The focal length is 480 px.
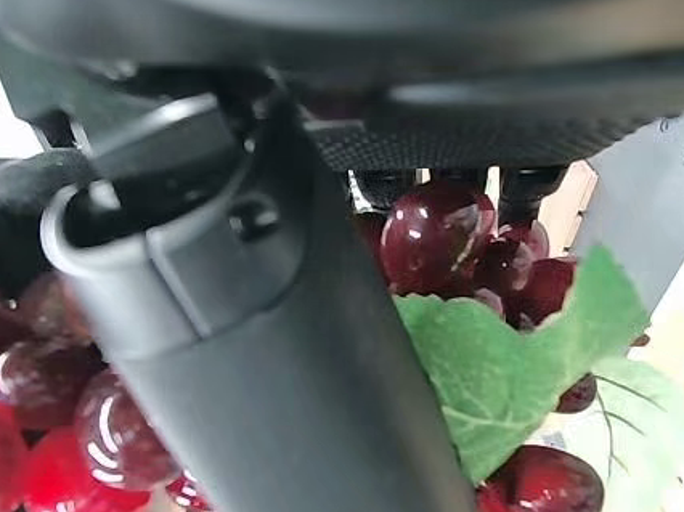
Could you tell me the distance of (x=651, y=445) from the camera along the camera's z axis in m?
0.136

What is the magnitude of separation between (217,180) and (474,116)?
3.3 centimetres

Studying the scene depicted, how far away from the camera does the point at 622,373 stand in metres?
0.131

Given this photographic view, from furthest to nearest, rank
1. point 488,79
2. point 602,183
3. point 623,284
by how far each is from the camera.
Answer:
1. point 602,183
2. point 623,284
3. point 488,79

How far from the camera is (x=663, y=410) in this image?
0.443 feet

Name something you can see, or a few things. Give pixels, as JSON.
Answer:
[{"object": "green leaf", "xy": [517, 368]}]

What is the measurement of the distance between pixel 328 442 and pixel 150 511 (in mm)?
62

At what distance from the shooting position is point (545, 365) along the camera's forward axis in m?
0.094

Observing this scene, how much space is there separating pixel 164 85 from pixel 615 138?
65mm

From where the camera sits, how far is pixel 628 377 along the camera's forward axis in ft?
0.430

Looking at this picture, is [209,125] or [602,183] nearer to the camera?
[209,125]

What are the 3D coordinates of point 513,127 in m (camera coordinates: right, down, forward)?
(0.024, -0.018, 0.068)

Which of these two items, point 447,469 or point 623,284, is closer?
point 447,469

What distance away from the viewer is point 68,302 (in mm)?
99

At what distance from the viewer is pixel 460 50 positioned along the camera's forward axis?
0.049 m

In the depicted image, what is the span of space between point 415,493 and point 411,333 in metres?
0.035

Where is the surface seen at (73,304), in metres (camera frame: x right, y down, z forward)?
(-0.052, 0.010, 0.099)

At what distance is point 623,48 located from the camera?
0.047 m
